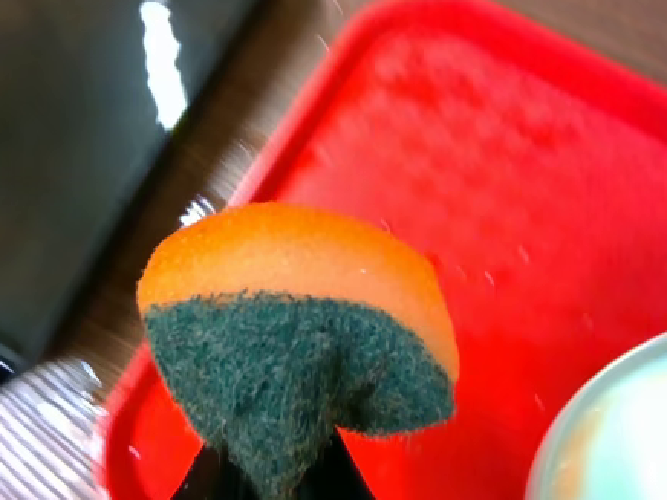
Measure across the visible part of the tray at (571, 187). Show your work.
True size: about 19.3 cm
Edge pixels: (334, 47), (608, 362)
Size in the image = sqrt((608 - 334)^2 + (362 - 47)^2) = 417 px
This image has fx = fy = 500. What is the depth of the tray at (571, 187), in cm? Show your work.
Depth = focal length * true size / size in the image = 500 * 19.3 / 417 = 23.1 cm
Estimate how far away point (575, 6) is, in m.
0.243
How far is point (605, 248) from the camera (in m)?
0.228
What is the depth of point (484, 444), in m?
0.225
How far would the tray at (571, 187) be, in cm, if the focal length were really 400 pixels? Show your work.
Depth = focal length * true size / size in the image = 400 * 19.3 / 417 = 18.5 cm
